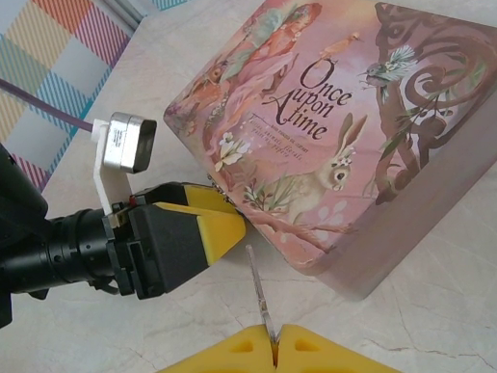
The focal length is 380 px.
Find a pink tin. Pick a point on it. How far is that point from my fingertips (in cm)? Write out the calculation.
Where the fingertips would meet: at (275, 347), depth ≈ 9.3 cm
Pink tin: at (347, 116), depth ≈ 24.2 cm
Forward = object depth - fingertip depth = 24.2 - 9.3 = 14.9 cm
Right of the fingertips ≈ 4.8 cm
Down from the fingertips ≈ -9.2 cm
Total distance = √(forward² + right² + down²) = √(14.9² + 4.8² + (-9.2)²) = 18.2 cm
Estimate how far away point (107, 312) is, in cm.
42.2
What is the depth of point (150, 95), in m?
0.60
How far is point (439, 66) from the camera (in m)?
0.22
